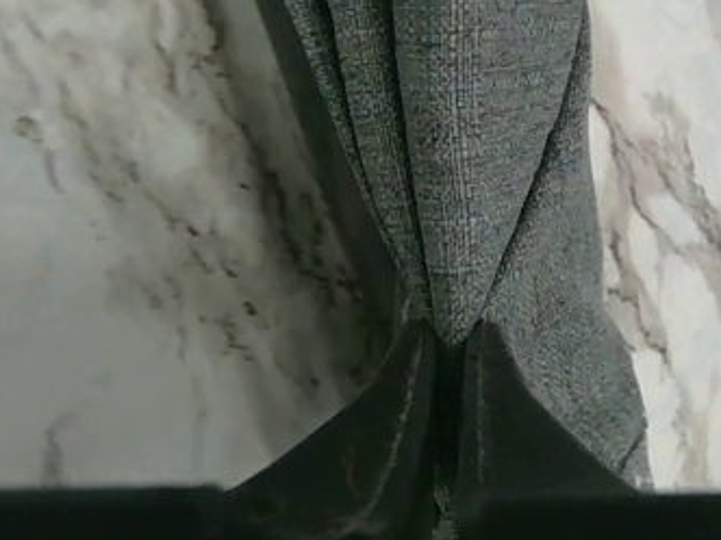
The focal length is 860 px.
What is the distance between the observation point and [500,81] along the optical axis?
142mm

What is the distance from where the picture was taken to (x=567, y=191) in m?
0.18

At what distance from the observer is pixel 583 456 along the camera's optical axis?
86 millimetres

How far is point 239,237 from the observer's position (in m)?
0.17

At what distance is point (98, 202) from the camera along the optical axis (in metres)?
0.15

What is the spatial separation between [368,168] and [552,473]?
0.08 meters

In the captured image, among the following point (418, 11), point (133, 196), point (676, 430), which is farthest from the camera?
point (676, 430)

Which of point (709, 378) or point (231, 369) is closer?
point (231, 369)

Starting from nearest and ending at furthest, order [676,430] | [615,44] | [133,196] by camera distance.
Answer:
1. [133,196]
2. [615,44]
3. [676,430]

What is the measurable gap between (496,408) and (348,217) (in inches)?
3.47

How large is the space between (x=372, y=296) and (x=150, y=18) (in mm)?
72

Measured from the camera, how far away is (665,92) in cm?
24.0

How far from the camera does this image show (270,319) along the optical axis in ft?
0.57

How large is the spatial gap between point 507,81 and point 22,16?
7.9 centimetres

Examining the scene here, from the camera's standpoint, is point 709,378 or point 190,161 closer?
point 190,161

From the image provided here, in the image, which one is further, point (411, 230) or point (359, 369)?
point (359, 369)

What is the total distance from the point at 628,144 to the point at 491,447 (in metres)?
0.17

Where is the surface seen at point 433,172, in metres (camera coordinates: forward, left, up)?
(0.139, -0.012, 0.016)

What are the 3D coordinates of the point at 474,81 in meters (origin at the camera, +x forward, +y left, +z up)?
(0.138, -0.019, 0.031)

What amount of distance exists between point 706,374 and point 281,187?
0.17 m

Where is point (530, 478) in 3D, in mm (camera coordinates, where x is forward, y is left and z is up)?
(80, -16, -20)

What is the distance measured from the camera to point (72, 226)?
0.499 feet

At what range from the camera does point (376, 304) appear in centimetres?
18.9
